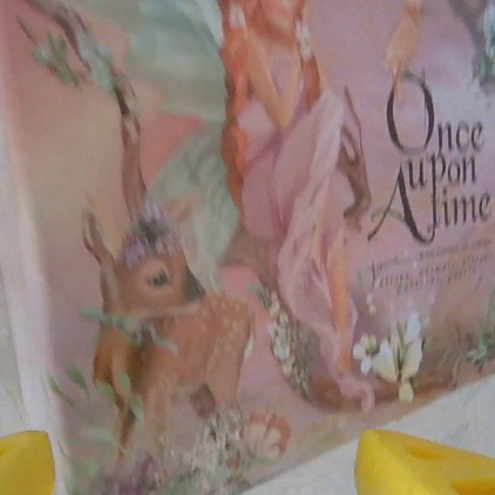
gripper-frame up/down to the pink illustrated rectangular tin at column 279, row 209: Up: 3.2 centimeters
required lateral move for the pink illustrated rectangular tin: Right
fingers to the pink illustrated rectangular tin forward along the tool axis: 6.2 centimeters
